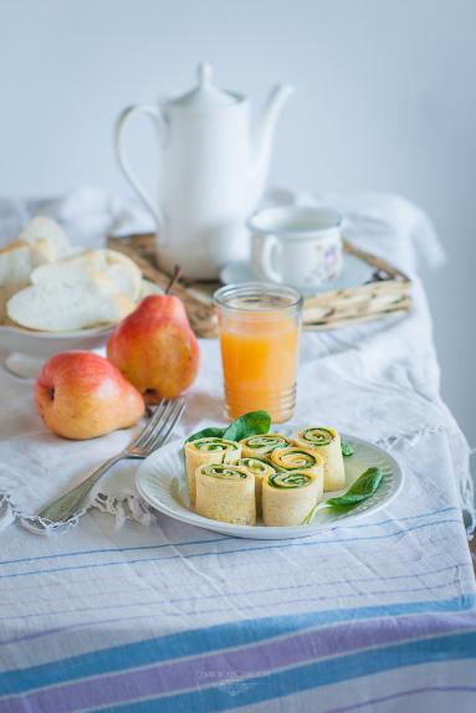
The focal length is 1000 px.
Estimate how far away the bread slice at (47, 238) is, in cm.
138.0
